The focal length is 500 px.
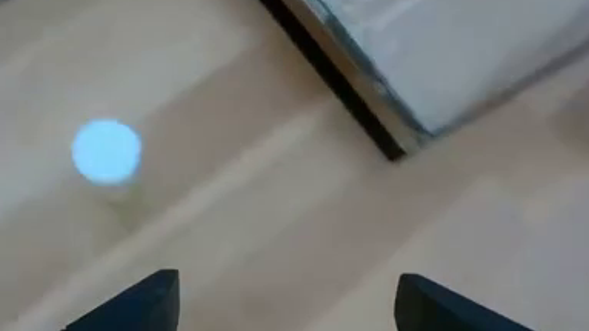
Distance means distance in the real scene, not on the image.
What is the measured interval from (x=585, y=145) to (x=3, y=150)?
33.9 cm

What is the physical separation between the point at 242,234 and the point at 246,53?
103mm

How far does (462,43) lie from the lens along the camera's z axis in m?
0.269

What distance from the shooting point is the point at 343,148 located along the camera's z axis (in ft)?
0.942

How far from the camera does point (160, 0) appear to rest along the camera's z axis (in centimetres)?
28.0

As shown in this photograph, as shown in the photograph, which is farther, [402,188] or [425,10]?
[402,188]

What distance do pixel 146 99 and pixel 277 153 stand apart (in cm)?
7.6

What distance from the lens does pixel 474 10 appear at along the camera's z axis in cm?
27.6

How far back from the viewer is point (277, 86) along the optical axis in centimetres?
28.6

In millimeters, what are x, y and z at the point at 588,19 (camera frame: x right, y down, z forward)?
(163, -81, 302)

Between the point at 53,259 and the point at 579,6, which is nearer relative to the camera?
the point at 53,259

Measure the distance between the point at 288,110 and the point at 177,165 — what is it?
0.070m

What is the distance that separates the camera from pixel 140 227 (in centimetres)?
24.7

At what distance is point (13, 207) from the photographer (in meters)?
0.233

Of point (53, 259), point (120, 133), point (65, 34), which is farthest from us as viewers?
point (65, 34)

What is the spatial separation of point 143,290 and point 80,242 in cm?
16.9

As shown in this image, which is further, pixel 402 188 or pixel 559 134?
pixel 559 134

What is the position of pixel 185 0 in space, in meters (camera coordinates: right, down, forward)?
(-0.062, -0.092, 0.284)

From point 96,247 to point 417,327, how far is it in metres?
0.191

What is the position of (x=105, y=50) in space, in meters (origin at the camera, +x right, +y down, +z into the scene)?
(-0.102, -0.062, 0.265)

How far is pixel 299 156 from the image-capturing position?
279mm

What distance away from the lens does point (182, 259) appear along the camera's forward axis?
24.9cm

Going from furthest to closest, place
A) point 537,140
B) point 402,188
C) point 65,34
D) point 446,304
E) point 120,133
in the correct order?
point 537,140
point 402,188
point 65,34
point 120,133
point 446,304
